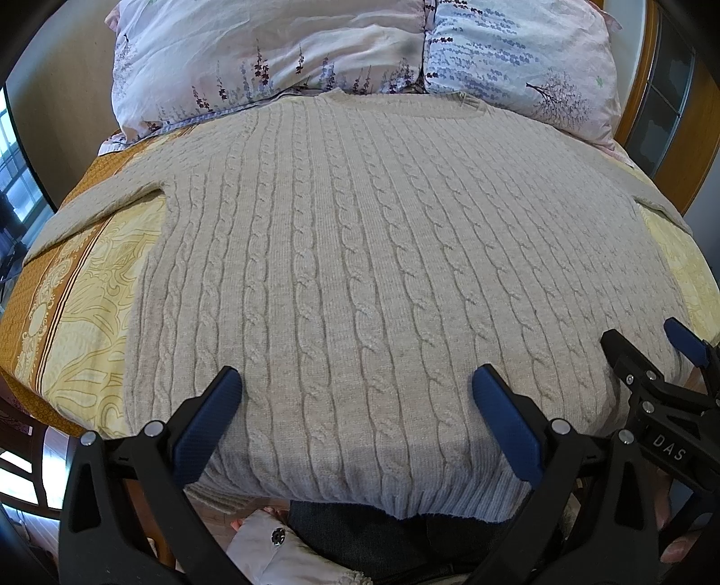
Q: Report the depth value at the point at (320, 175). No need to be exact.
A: 19 cm
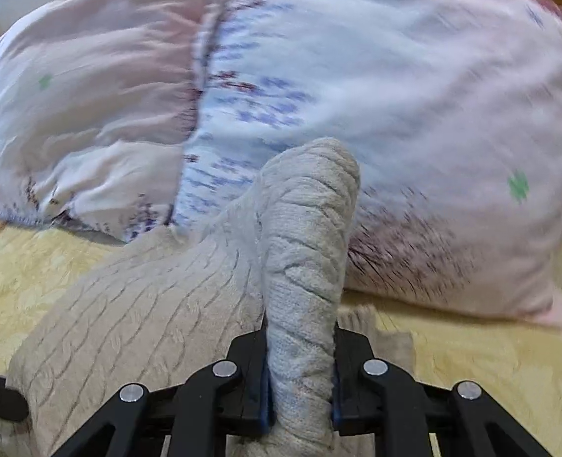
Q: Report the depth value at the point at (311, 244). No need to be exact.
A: 9 cm
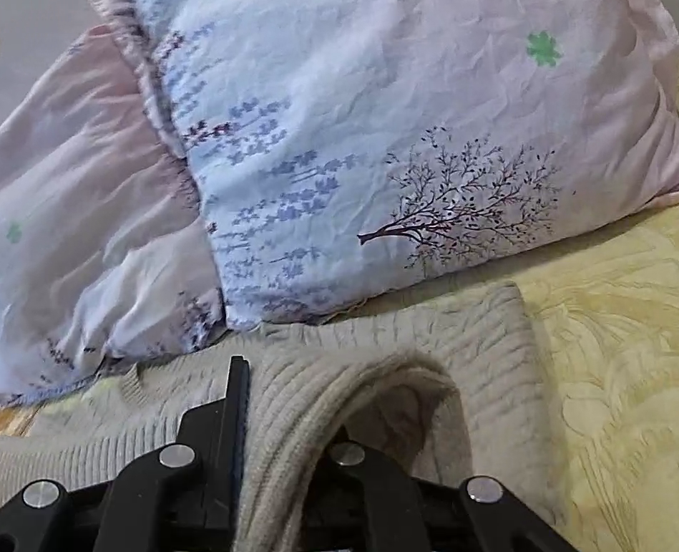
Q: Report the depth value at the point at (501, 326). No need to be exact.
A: 24 cm
